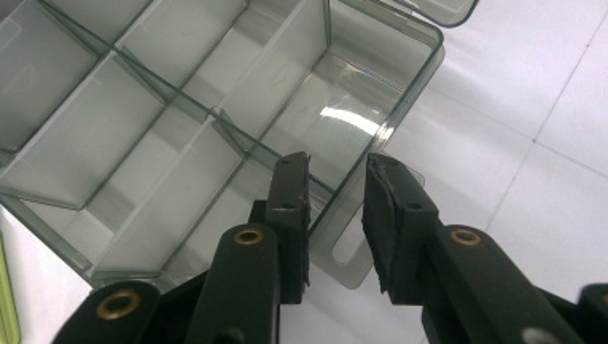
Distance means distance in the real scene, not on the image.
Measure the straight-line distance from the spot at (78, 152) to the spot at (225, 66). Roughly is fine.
7 cm.
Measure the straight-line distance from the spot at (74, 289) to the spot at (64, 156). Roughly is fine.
6 cm.
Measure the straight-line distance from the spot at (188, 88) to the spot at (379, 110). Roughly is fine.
9 cm.
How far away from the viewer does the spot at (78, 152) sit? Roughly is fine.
14 cm.
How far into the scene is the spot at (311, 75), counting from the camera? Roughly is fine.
16 cm.
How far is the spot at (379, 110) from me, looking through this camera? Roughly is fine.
15 cm.
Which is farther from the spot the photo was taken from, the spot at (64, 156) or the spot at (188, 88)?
The spot at (188, 88).
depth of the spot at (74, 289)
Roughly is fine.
15 cm.
